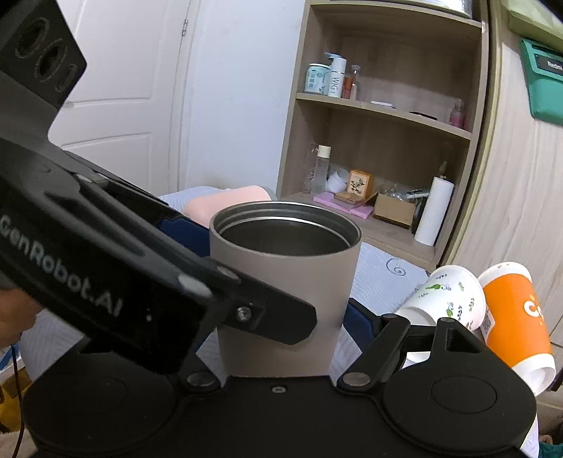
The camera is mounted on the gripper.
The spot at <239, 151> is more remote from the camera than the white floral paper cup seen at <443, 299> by 100.9 centimeters.
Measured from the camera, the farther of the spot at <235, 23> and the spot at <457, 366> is the spot at <235, 23>.
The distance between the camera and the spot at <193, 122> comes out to 126.4 centimeters.
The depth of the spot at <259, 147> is 111.0 centimeters.
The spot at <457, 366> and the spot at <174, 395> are 7.0 centimeters apart.
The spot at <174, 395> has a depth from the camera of 5.0 centimeters.
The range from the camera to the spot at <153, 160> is 121.6 centimeters.
